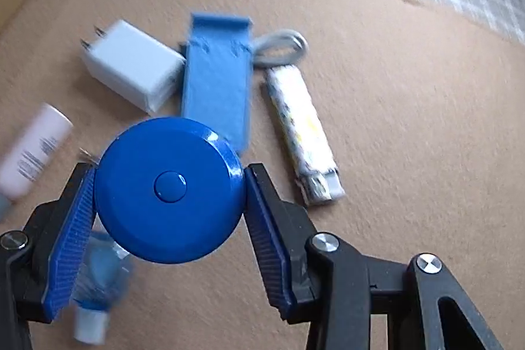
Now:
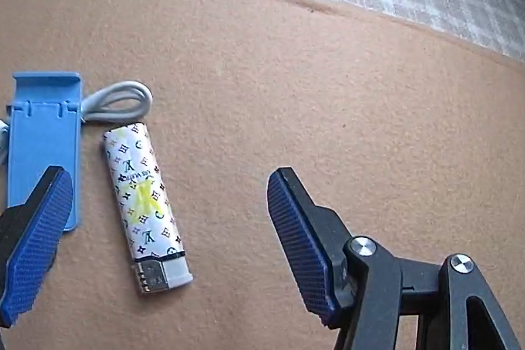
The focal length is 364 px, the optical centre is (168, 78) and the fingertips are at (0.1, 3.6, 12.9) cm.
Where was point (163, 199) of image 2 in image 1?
[320, 128]
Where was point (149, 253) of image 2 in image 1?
[314, 169]
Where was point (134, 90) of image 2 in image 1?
[292, 38]
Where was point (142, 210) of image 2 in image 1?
[308, 134]
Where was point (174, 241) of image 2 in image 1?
[331, 161]
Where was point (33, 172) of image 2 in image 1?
[209, 99]
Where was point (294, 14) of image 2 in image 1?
[392, 2]
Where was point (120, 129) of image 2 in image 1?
[280, 70]
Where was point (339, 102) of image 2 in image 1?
[430, 71]
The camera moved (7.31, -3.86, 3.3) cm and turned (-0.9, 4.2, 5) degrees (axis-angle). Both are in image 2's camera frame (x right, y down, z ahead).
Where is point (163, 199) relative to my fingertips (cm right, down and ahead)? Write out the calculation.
Match in image 1: (320, 128)
Lens distortion: too large to triangulate
Estimated depth ≈ 15.9 cm
Right of the camera ≈ -0.2 cm
Down from the camera ≈ 5.5 cm
From the fingertips = (right, down, depth) - fingertips = (-0.2, 5.5, 15.9) - (0.1, 3.6, 12.9) = (-0.3, 1.9, 3.0) cm
Between the fingers? no
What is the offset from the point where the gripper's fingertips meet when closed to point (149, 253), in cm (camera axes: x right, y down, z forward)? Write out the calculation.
Match in image 1: (314, 169)
Lens distortion: too large to triangulate
Estimated depth ≈ 14.4 cm
Right of the camera ≈ -0.8 cm
Down from the camera ≈ 7.5 cm
From the fingertips = (right, down, depth) - fingertips = (-0.8, 7.5, 14.4) - (0.1, 3.6, 12.9) = (-0.9, 3.9, 1.5) cm
Between the fingers? no
